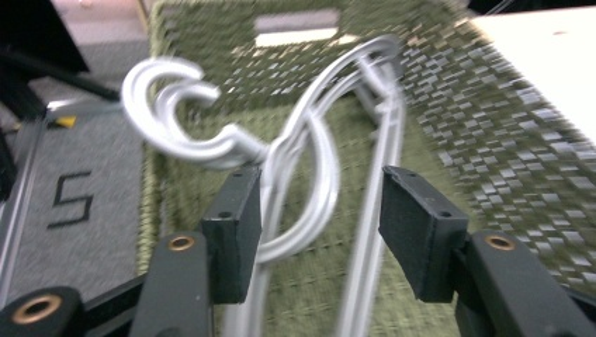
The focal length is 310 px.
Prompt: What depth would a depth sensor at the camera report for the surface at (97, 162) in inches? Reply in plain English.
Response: Around 42.0 inches.

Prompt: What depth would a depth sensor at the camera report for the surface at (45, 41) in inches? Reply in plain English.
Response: Around 39.5 inches.

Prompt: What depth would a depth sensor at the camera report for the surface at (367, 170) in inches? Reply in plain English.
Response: Around 11.8 inches.

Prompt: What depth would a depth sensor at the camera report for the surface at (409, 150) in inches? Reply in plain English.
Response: Around 12.4 inches.

